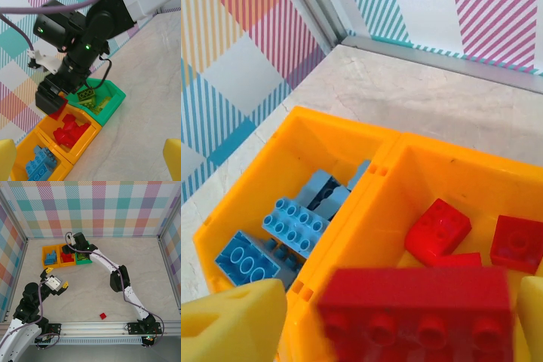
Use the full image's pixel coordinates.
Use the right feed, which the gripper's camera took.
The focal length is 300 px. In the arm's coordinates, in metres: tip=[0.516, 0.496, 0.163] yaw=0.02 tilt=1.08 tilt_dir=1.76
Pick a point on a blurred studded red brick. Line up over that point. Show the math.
Blurred studded red brick: pixel (415, 301)
Where the gripper would land: (406, 298)
Offset right in the image ≈ 0.003 m
Offset up in the image ≈ -0.001 m
Image right, in the arm's axes = (cos(yaw), sin(yaw)) = (cos(0.02), sin(0.02)) = (1.000, 0.020)
Image up, in the arm's axes = (-sin(yaw), cos(yaw)) = (-0.020, 1.000)
Move = offset right × image right + offset up × image up = 0.003 × (1.000, 0.020) + (-0.001) × (-0.020, 1.000) = (0.003, -0.001) m
Target = tip + move = (0.516, 0.496) + (0.003, -0.001) = (0.519, 0.495) m
Length of the move = √(0.003² + (-0.001)²) = 0.003 m
Lined up to begin with (within 0.02 m)? 0.003 < 0.02, so yes
